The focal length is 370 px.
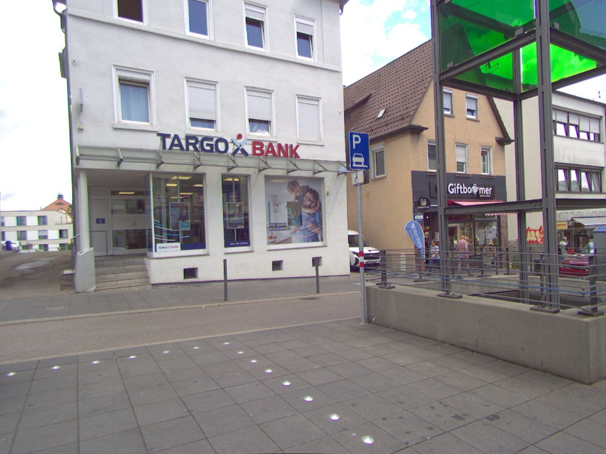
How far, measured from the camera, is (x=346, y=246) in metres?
17.2

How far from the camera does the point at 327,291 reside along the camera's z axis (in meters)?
10.7

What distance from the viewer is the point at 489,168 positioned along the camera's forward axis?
2025 centimetres

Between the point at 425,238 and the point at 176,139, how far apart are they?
13196 millimetres

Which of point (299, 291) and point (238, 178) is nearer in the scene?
point (299, 291)

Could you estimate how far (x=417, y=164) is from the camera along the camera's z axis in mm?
17283

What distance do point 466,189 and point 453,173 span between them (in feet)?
3.54

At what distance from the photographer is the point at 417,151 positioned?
17.3m

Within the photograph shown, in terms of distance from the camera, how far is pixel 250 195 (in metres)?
12.8

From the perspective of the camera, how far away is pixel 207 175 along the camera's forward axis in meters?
12.0

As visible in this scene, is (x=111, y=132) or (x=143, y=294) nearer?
(x=143, y=294)

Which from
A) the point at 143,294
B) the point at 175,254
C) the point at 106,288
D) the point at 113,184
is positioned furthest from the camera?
the point at 113,184

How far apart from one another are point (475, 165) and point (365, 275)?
936 cm

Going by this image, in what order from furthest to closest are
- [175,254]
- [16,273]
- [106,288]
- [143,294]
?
[16,273] > [175,254] > [106,288] > [143,294]

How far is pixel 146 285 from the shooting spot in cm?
1093

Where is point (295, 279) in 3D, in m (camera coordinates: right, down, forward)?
(-0.26, 1.79, 13.20)

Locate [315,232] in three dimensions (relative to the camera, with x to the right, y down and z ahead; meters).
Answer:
(0.49, 0.19, 14.38)

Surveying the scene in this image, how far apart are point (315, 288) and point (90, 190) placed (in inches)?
371

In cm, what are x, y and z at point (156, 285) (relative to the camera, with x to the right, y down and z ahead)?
(-443, 169, 1114)

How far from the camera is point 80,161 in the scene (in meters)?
10.1

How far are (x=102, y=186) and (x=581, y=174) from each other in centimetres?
3143

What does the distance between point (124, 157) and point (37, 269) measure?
21.4ft

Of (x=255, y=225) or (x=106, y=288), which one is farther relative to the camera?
(x=255, y=225)
